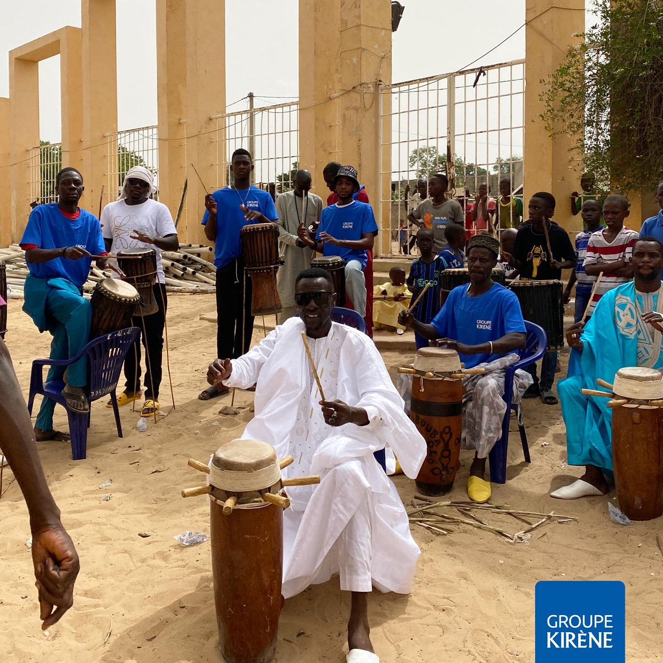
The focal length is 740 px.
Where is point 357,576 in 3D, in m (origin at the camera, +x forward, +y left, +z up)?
(3.02, -0.11, -1.00)

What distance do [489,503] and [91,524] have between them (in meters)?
2.46

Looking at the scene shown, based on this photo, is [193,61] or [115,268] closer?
[115,268]

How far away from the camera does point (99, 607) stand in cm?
349

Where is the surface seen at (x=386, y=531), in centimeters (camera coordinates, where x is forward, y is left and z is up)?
(328, -24, -89)

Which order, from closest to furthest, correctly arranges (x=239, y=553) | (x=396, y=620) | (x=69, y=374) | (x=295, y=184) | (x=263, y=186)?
(x=239, y=553)
(x=396, y=620)
(x=69, y=374)
(x=295, y=184)
(x=263, y=186)

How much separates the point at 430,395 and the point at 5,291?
349cm

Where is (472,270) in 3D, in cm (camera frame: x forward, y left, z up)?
(511, -98, 42)

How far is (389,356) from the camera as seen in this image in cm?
851

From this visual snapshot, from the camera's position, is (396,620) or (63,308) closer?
(396,620)

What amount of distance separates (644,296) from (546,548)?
69.7 inches

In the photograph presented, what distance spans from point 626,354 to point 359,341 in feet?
6.92

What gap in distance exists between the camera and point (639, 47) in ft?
25.0

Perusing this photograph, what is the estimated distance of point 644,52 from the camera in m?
7.59

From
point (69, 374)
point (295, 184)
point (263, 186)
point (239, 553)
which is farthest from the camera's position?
point (263, 186)

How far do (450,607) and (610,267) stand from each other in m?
3.79

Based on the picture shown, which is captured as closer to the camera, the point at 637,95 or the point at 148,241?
the point at 148,241

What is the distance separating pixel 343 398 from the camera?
3541 mm

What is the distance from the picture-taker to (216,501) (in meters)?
2.81

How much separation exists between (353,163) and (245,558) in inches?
381

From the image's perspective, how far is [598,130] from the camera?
8.49 meters

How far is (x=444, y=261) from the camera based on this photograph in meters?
6.96

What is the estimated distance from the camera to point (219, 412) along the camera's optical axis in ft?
21.7
